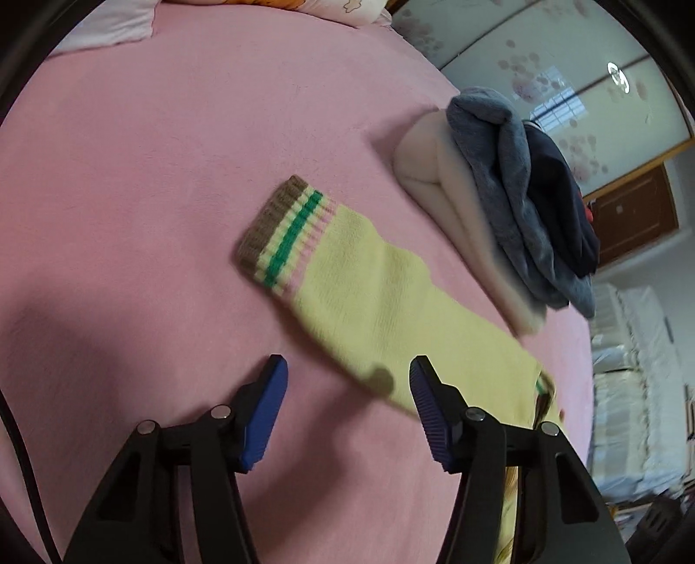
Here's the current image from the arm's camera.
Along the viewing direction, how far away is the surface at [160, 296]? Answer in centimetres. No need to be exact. 9 cm
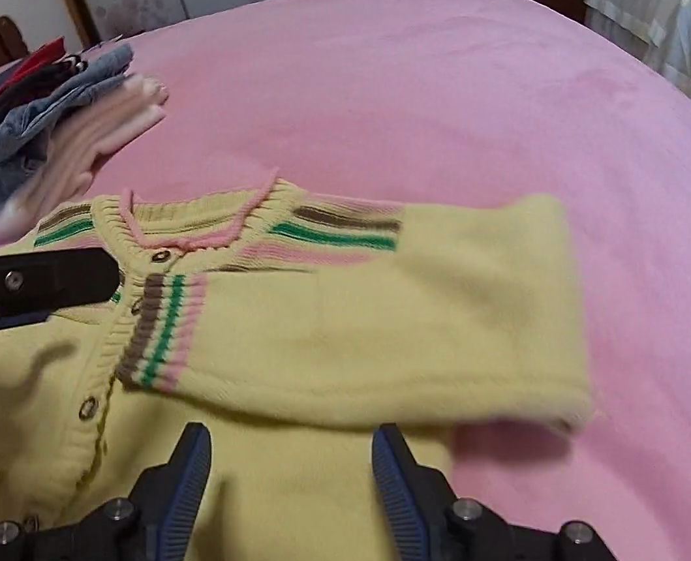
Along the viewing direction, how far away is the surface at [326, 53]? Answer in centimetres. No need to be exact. 49 cm
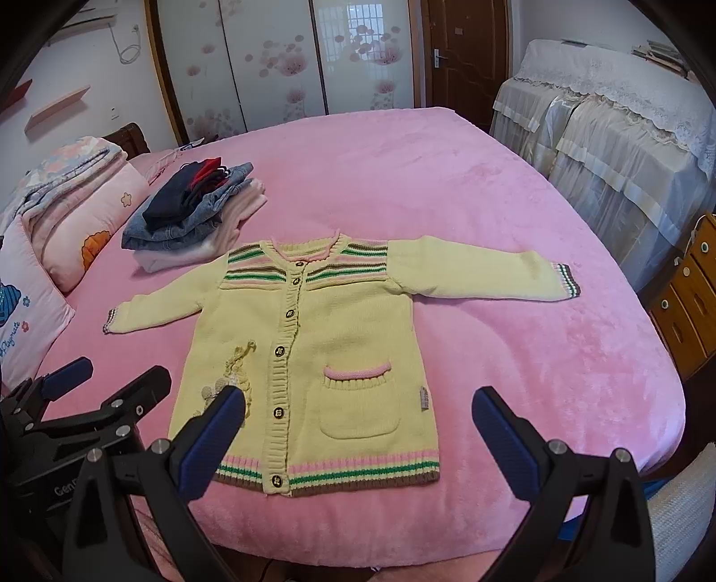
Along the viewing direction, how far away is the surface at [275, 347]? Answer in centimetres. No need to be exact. 30 cm
